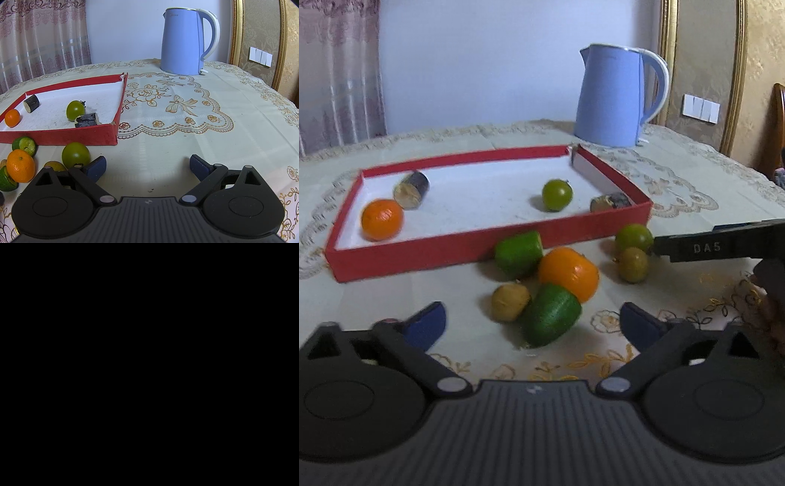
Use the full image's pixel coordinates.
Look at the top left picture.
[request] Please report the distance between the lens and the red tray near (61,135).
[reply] about 155 mm
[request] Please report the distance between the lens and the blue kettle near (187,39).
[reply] about 354 mm
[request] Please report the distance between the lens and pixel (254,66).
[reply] about 632 mm
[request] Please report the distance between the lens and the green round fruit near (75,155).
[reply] about 129 mm
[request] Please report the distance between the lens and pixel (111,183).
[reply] about 133 mm
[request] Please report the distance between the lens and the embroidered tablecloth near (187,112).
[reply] about 238 mm
